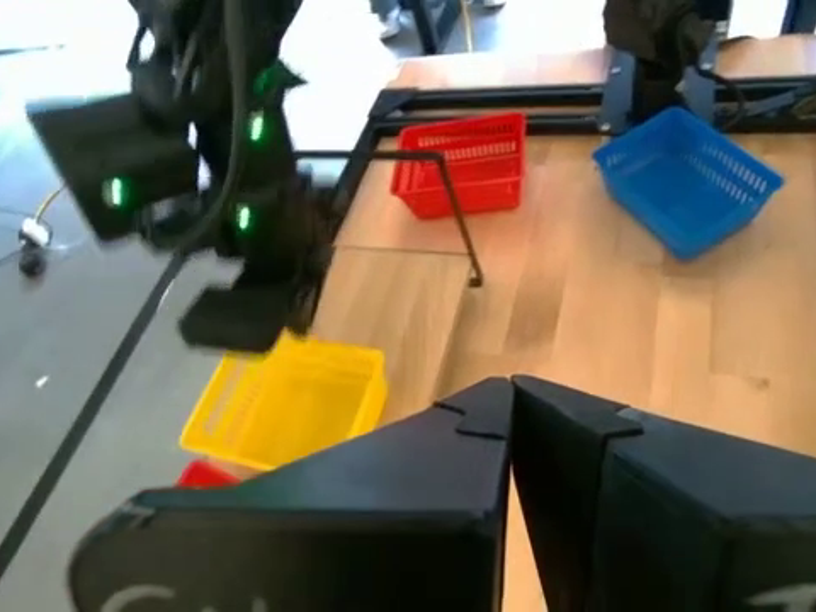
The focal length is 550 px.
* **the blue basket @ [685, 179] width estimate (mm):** 156
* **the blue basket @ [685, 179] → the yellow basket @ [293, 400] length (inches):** 19
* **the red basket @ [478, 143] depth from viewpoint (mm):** 655
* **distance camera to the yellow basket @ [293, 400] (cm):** 51
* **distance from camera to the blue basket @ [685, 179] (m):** 0.61
